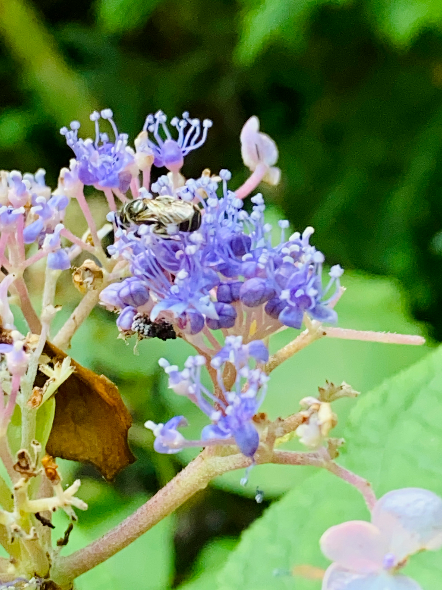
I'm wondering how far the purple flower cluster at column 223, row 265 is from the spot at pixel column 188, row 301. [millimetres] Answer: approx 6 mm
Estimate the distance from the camera to the pink flower stem at column 167, row 506. [millimetres] Answer: It's 89 mm away.
please estimate depth for the curled dry leaf at column 88, row 420
[millimetres] Answer: That's 97 mm.
Need depth of the pale pink petal at column 355, row 546 from the camera. [millimetres] Answer: Approximately 79 mm.
What is the depth value of the purple flower cluster at column 223, row 265? [millimetres] Answer: The purple flower cluster at column 223, row 265 sits about 89 mm away.
Guess how far the striped bee at column 161, row 214 is from the lens. [millimetres] Answer: 88 mm from the camera.
What's the depth of the spot at pixel column 188, row 301 in this frame? [millimetres] Answer: Somewhere near 86 mm.
